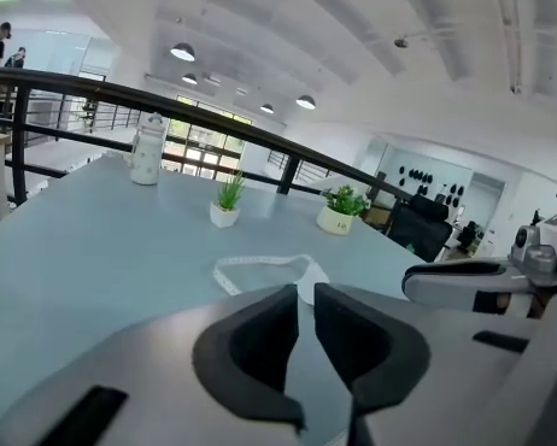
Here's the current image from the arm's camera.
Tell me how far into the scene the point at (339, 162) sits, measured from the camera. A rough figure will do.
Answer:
108 cm.
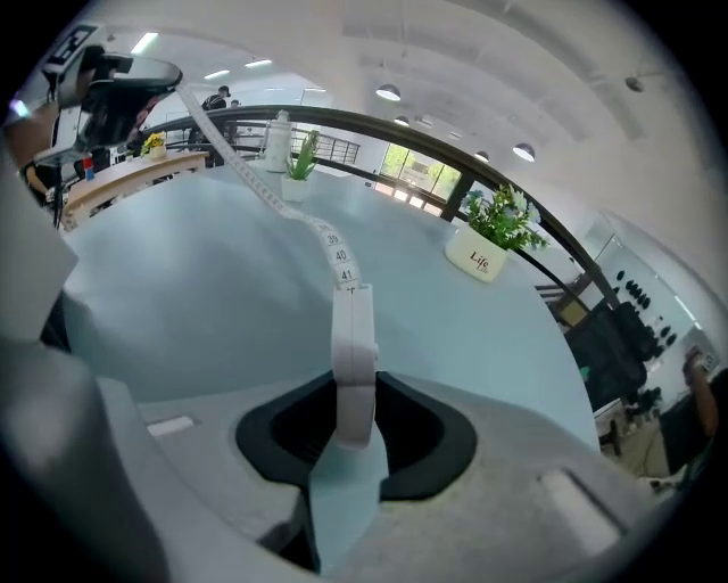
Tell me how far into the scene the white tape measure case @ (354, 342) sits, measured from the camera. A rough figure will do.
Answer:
9 cm.
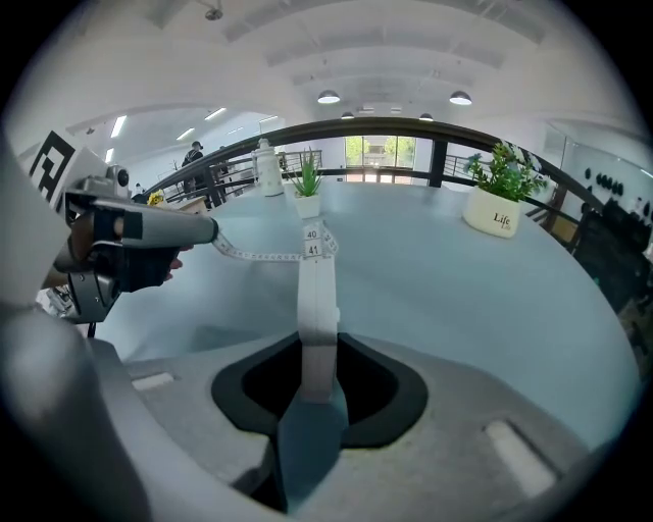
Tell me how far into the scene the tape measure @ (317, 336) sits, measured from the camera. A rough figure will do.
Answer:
9 cm.
